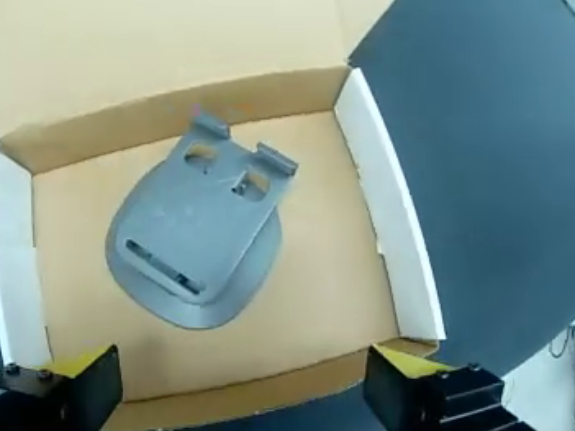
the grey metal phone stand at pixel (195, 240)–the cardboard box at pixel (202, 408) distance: 8.2 cm
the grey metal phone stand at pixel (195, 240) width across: 8.5 cm
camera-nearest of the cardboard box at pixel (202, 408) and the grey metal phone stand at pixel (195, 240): the cardboard box
